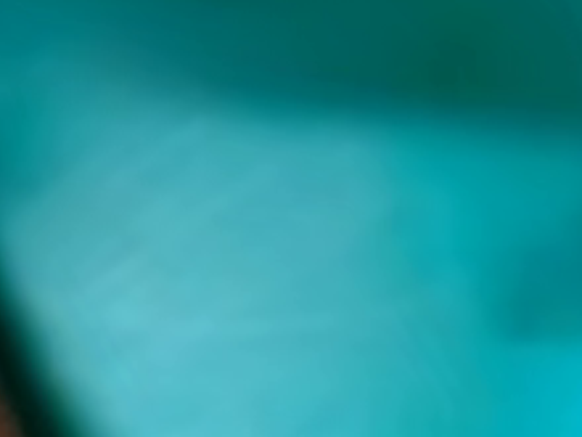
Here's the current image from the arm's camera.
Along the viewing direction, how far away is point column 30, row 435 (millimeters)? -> 112
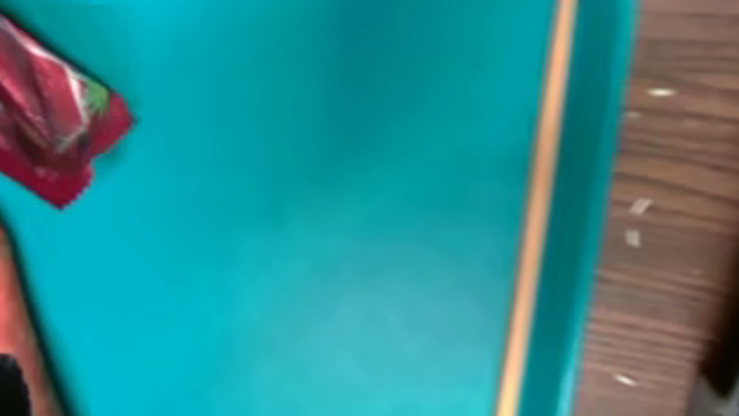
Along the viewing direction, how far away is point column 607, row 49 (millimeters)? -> 219
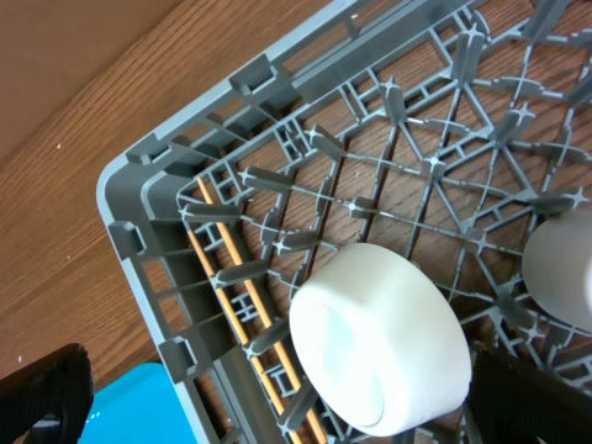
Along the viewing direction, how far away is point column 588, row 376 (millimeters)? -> 271
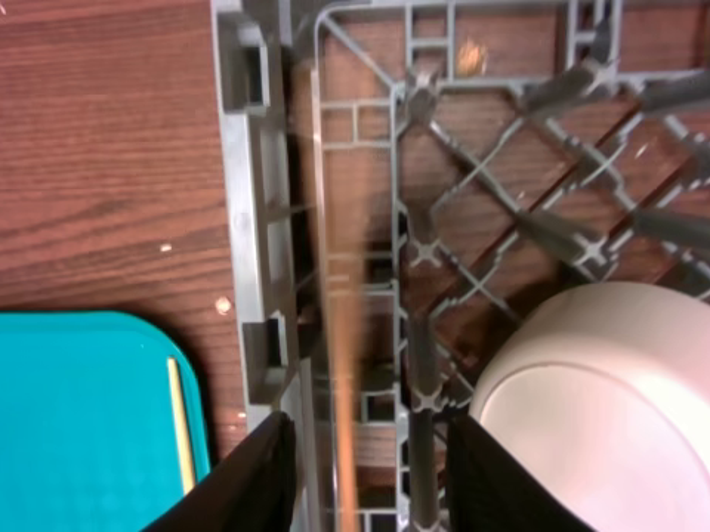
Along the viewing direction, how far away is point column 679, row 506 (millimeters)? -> 136
